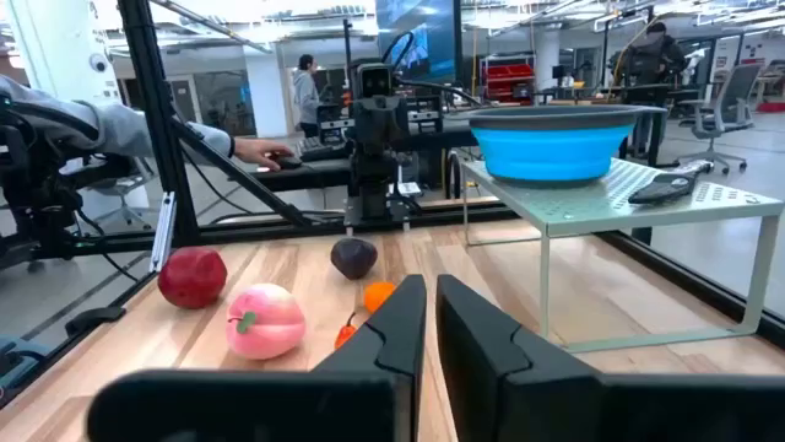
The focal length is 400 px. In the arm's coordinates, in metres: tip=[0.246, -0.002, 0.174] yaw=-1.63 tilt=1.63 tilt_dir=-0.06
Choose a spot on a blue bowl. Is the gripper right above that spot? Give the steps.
Blue bowl: pixel (552, 143)
Where the gripper would land: below the image
Gap right in the image ~ 0.147 m
Gap up in the image ~ 0.307 m
Image right, in the arm's axes = (cos(yaw), sin(yaw)) = (cos(-1.63), sin(-1.63)) = (-0.059, -0.998)
Image up, in the arm's axes = (-sin(yaw), cos(yaw)) = (0.998, -0.059)
Move = gap right * image right + gap up * image up = 0.147 * (-0.059, -0.998) + 0.307 * (0.998, -0.059) = (0.298, -0.165) m
Goal = tip + move = (0.246, -0.002) + (0.298, -0.165) = (0.544, -0.167) m
Distance to move = sqrt(0.298**2 + (-0.165)**2) = 0.341 m
Lined up (within 0.02 m)? 0.341 >= 0.02, so no
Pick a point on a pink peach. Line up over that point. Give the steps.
Pink peach: pixel (274, 335)
Where the gripper would land: below the image
Gap right in the image ~ -0.138 m
Gap up in the image ~ 0.237 m
Image right, in the arm's axes = (cos(yaw), sin(yaw)) = (cos(-1.63), sin(-1.63)) = (-0.059, -0.998)
Image up, in the arm's axes = (-sin(yaw), cos(yaw)) = (0.998, -0.059)
Move = gap right * image right + gap up * image up = -0.138 * (-0.059, -0.998) + 0.237 * (0.998, -0.059) = (0.245, 0.124) m
Goal = tip + move = (0.246, -0.002) + (0.245, 0.124) = (0.491, 0.122) m
Distance to move = sqrt(0.245**2 + 0.124**2) = 0.275 m
Lined up already (within 0.02 m)? 0.275 >= 0.02, so no
